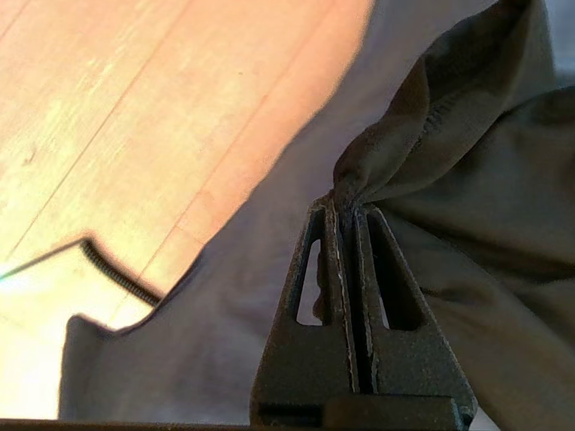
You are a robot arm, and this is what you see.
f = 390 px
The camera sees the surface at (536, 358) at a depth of 165 mm.
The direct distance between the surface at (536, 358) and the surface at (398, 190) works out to 99 mm.
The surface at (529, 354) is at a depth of 165 mm.
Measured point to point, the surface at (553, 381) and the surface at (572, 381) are 8 mm apart.
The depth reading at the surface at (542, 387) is 167 mm.
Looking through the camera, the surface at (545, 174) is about 165 mm away.
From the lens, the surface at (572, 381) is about 165 mm away.
